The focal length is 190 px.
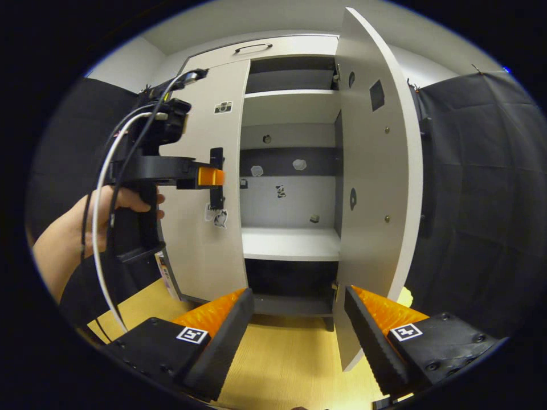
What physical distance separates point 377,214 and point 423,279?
0.996 meters

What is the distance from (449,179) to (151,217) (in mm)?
1154

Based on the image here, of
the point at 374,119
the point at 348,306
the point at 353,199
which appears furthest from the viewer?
the point at 353,199

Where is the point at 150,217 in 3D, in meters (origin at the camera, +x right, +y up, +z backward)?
(-0.156, -0.017, -0.191)

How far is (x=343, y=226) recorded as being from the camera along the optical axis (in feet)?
1.192

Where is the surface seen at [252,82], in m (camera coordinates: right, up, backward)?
(-0.088, 0.458, -0.472)

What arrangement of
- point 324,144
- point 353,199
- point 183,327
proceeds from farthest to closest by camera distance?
1. point 324,144
2. point 353,199
3. point 183,327

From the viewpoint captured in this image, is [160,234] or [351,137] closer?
[351,137]

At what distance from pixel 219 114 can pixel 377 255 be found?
0.446 m

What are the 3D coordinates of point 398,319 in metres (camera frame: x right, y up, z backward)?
(0.072, -0.079, -0.069)

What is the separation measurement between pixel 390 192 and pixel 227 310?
18.1 cm

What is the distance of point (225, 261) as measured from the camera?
17.14 inches

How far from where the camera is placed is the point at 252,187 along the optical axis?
69.7 cm

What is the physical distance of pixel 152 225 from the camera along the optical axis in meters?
0.196

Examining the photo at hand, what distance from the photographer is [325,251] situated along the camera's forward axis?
424mm

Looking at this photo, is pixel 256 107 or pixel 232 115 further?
pixel 256 107

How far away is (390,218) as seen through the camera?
0.474 ft

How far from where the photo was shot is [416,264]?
769 mm

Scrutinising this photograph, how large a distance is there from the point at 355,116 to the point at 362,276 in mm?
286

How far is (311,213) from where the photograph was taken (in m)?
0.667

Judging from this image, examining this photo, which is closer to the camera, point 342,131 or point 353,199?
point 353,199

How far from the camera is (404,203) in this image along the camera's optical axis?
0.118 metres

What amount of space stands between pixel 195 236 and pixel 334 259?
350 millimetres
